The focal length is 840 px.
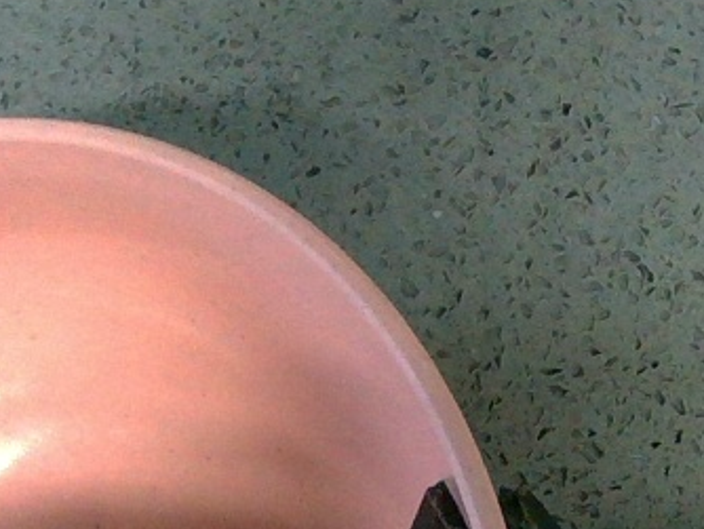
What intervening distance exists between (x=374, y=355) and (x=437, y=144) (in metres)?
0.08

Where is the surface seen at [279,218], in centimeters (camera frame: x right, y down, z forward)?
(-0.8, -0.5, 9.2)

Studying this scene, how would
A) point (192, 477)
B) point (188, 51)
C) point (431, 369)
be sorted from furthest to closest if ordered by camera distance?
point (188, 51) > point (192, 477) > point (431, 369)

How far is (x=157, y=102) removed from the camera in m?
0.17

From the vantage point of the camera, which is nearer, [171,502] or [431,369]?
[431,369]

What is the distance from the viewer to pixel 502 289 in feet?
0.49

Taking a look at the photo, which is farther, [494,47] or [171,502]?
[494,47]

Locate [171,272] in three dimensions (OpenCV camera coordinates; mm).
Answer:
(-25, 1, 120)

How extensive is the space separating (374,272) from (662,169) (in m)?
0.06

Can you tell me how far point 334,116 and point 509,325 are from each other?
0.177 ft

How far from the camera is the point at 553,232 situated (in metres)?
0.15

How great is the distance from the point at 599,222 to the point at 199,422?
0.08 meters

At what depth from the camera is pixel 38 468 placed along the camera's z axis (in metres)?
0.14

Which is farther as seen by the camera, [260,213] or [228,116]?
[228,116]

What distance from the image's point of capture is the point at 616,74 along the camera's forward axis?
0.16m

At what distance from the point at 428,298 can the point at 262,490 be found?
4.5cm

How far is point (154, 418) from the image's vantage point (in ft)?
0.45

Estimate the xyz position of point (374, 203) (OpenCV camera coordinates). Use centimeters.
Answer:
(0.4, -1.1, 15.9)

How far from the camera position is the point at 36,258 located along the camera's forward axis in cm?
12.5

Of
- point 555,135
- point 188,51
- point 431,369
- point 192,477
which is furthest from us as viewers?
point 188,51

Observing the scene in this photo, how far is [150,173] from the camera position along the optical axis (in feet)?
0.32

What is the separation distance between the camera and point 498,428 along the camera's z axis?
0.14m

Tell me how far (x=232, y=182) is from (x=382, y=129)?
2.92 inches
